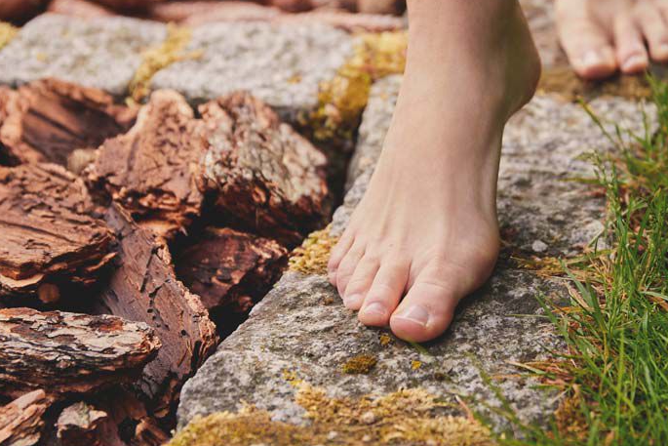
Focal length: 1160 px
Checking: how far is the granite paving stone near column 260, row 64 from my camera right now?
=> 79.1 centimetres
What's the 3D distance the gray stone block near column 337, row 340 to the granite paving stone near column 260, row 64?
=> 27.2 centimetres
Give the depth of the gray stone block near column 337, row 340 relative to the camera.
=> 58.1 centimetres
